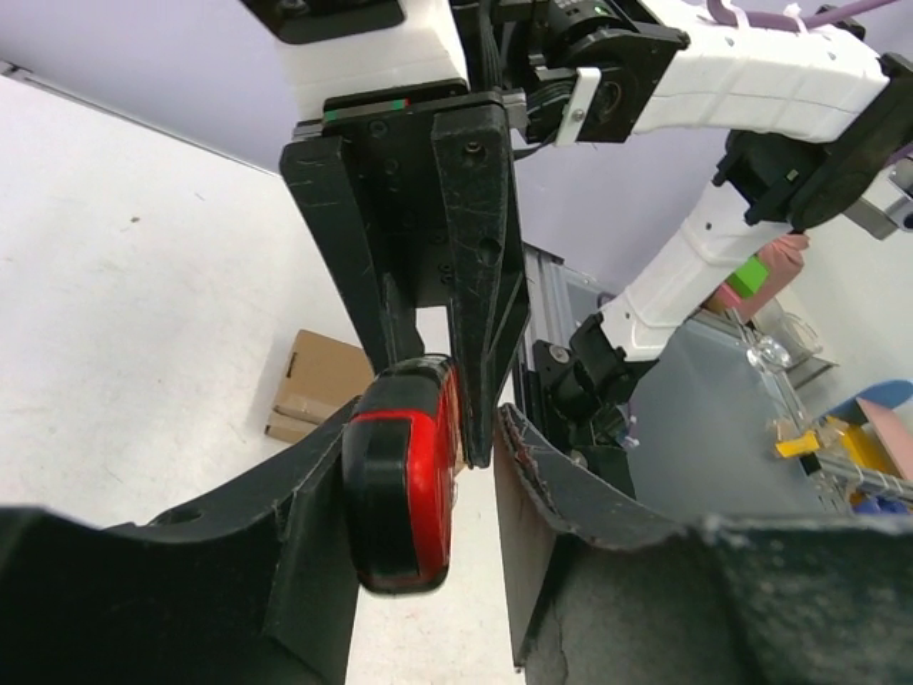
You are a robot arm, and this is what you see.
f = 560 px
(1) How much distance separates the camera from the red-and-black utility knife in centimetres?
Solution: From the look of it, the red-and-black utility knife is 10.1 centimetres from the camera.
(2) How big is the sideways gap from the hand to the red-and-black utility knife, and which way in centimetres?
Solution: The lateral move that lines the hand up with the red-and-black utility knife is 0.4 centimetres to the left.
